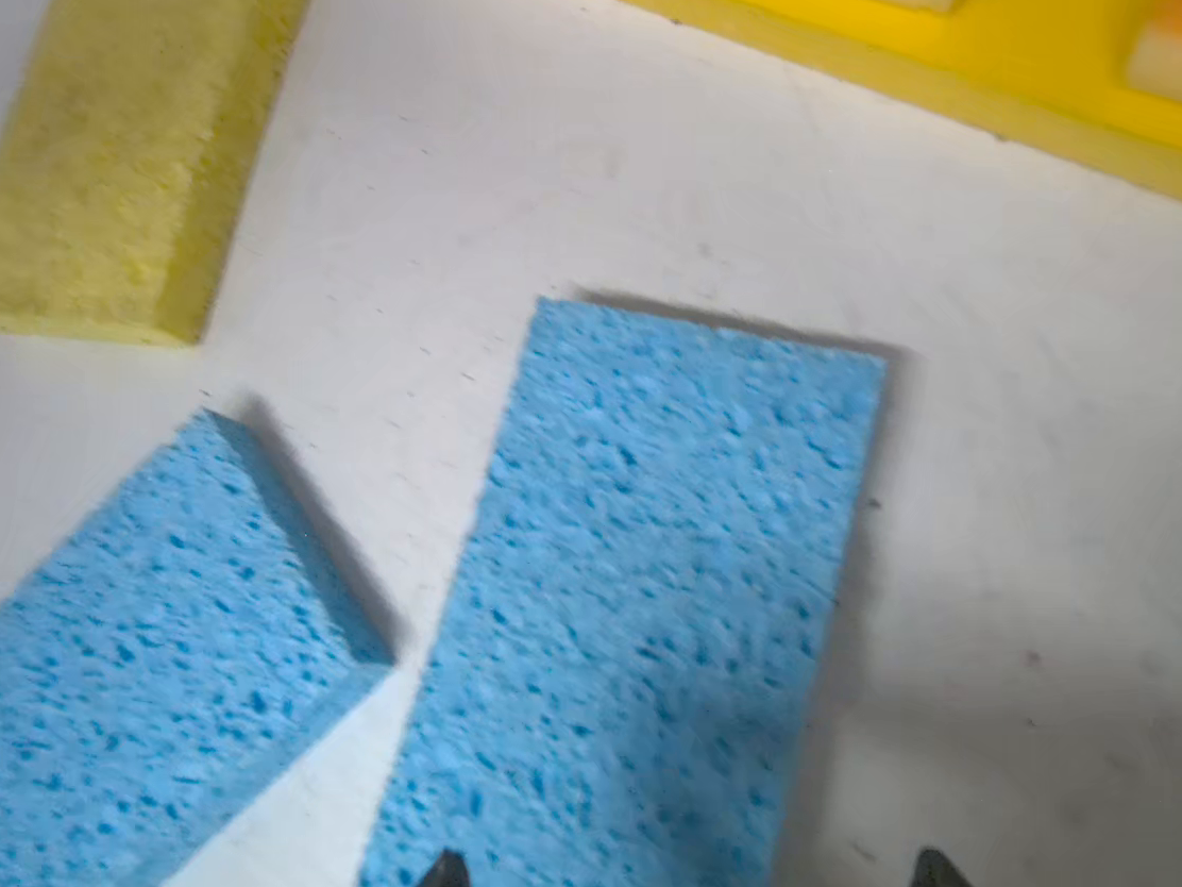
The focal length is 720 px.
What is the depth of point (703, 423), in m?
0.142
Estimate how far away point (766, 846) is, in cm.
12.3
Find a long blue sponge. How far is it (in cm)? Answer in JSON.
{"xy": [625, 600], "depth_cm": 13.8}
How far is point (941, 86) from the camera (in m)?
0.153
